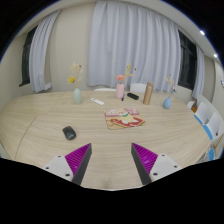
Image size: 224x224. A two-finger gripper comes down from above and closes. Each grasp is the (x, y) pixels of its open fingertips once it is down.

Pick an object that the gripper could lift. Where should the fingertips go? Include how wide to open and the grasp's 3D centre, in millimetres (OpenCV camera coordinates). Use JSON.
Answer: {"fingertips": [[63, 136], [75, 130]], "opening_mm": 81, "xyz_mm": [-231, 118, 424]}

